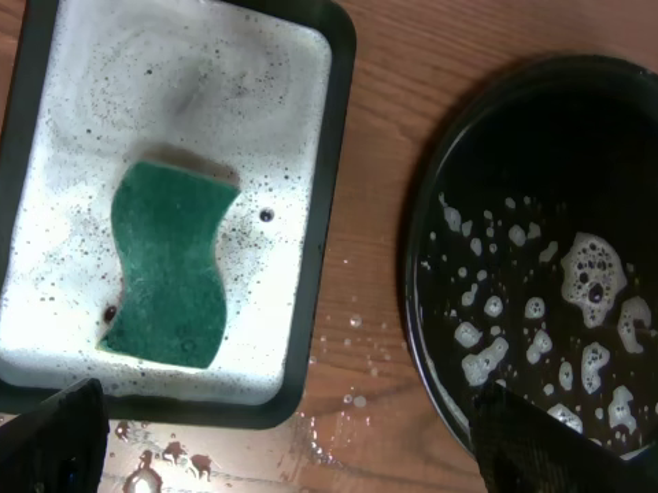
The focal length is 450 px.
Q: Tell me how much farther the gripper must advance to line up with the black tray @ (4, 397). Tell me briefly.
A: 0.107 metres forward.
Q: Robot, how far forward along the gripper's axis is the green sponge @ (172, 203) from your fingertips? Tell me briefly.
A: About 0.173 metres, forward only.
Q: How far laterally do the gripper fingers have to travel to be aligned with the black tray @ (4, 397)? Answer in a sentence.
A: It's 0.153 metres to the left.
